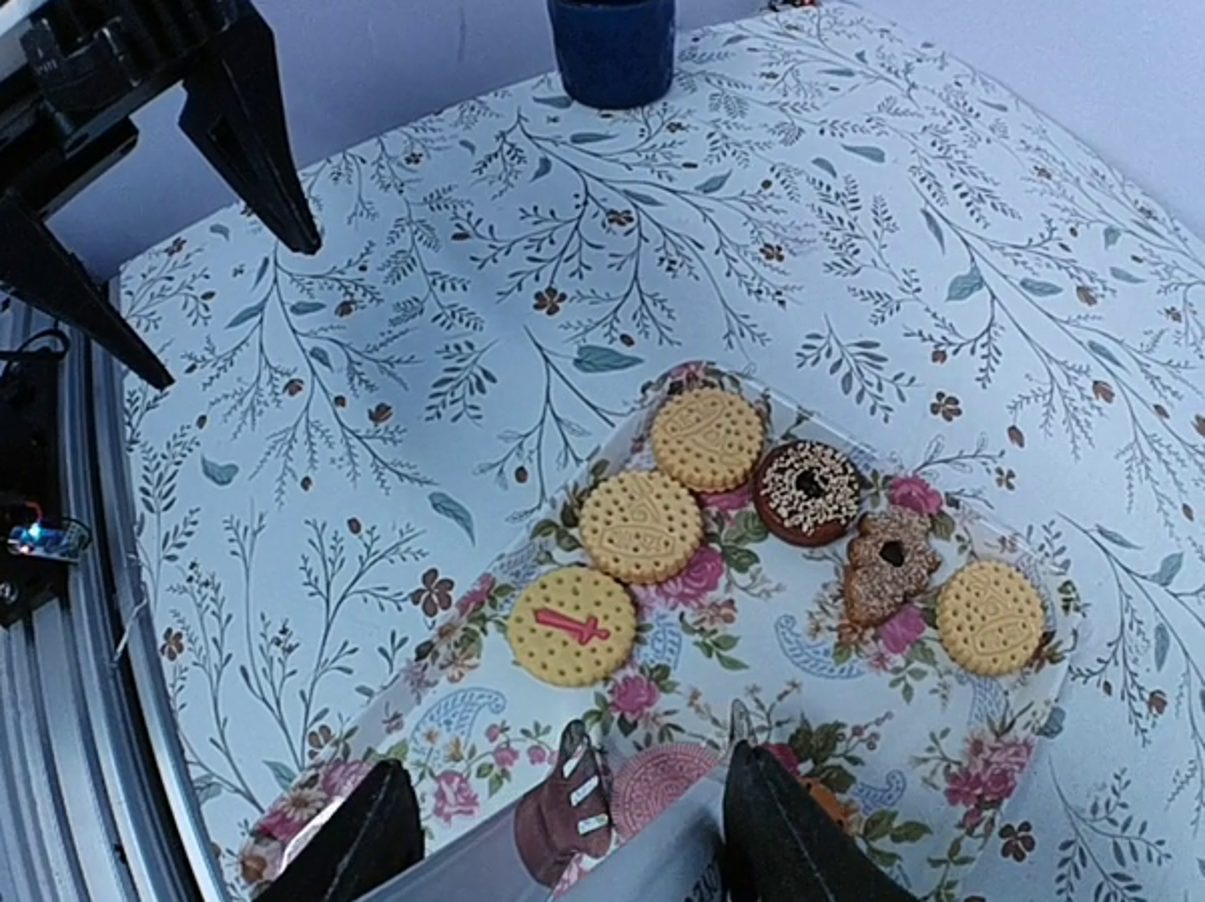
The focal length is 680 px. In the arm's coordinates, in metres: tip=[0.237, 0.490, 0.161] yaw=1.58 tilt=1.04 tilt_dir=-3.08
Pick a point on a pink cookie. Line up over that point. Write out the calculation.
Pink cookie: pixel (658, 774)
Where the gripper would land: (613, 816)
Offset right in the picture ≈ 0.017 m
Offset up in the picture ≈ 0.014 m
Picture right, in the arm's axes = (cos(yaw), sin(yaw)) = (cos(1.58), sin(1.58)) = (-0.009, 1.000)
Picture up, in the arm's axes = (-sin(yaw), cos(yaw)) = (-1.000, -0.009)
Move = offset right × picture right + offset up × picture up = 0.017 × (-0.009, 1.000) + 0.014 × (-1.000, -0.009) = (-0.014, 0.017) m
Goal = tip + move = (0.237, 0.490) + (-0.014, 0.017) = (0.223, 0.507) m
Length of the move = √((-0.014)² + 0.017²) = 0.022 m
Lined up already (within 0.02 m)? 0.022 ≥ 0.02, so no
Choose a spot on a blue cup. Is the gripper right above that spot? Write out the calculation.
Blue cup: pixel (610, 9)
Where the gripper would land: (613, 816)
Offset right in the picture ≈ 0.029 m
Offset up in the picture ≈ 0.429 m
Picture right, in the arm's axes = (cos(yaw), sin(yaw)) = (cos(1.58), sin(1.58)) = (-0.009, 1.000)
Picture up, in the arm's axes = (-sin(yaw), cos(yaw)) = (-1.000, -0.009)
Move = offset right × picture right + offset up × picture up = 0.029 × (-0.009, 1.000) + 0.429 × (-1.000, -0.009) = (-0.429, 0.025) m
Goal = tip + move = (0.237, 0.490) + (-0.429, 0.025) = (-0.192, 0.515) m
Length of the move = √((-0.429)² + 0.025²) = 0.430 m
Lined up (within 0.02 m)? 0.430 ≥ 0.02, so no
